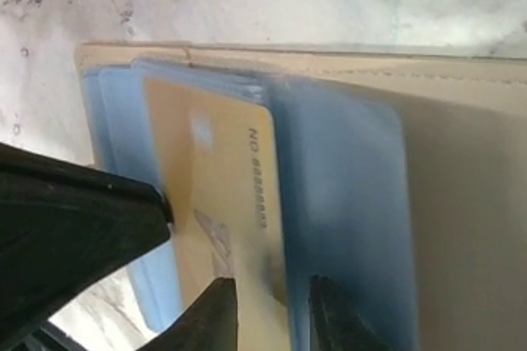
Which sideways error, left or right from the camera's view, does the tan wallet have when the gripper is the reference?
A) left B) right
B) right
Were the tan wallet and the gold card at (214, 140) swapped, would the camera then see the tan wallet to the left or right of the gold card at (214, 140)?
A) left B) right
A) left
